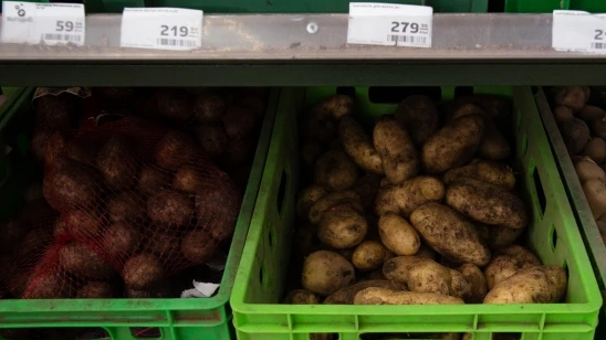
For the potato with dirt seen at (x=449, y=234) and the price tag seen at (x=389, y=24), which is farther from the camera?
potato with dirt

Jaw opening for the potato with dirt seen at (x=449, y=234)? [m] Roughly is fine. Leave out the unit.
0.05

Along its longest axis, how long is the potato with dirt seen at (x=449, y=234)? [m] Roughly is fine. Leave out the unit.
0.11

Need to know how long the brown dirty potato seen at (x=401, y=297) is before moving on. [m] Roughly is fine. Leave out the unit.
0.12

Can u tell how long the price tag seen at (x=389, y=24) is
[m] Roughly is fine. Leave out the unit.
0.07

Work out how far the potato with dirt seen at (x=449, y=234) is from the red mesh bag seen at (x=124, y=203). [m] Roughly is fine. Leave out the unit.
0.39

